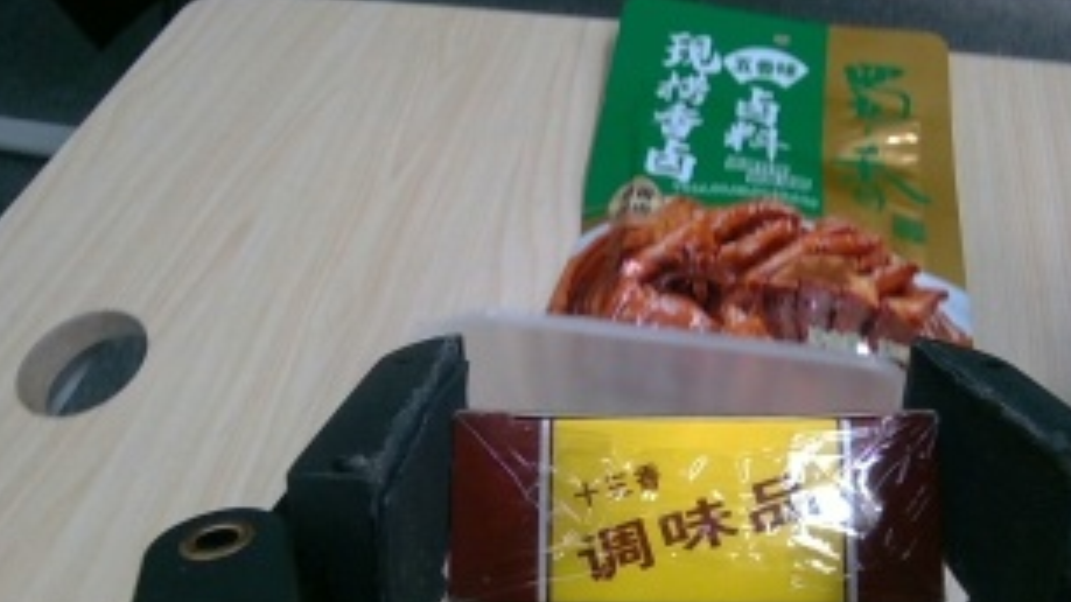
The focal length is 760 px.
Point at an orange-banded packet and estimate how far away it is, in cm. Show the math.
Location: (659, 509)
Edges: (453, 508), (940, 512)
Apparent size = sqrt((940 - 453)^2 + (512 - 508)^2) = 487 px
Actual size ≈ 5.5 cm
Depth = focal length * actual size / apparent size = 760 * 5.5 / 487 = 8.6 cm
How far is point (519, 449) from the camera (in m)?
0.09
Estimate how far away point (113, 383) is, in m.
0.30
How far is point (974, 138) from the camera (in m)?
0.35
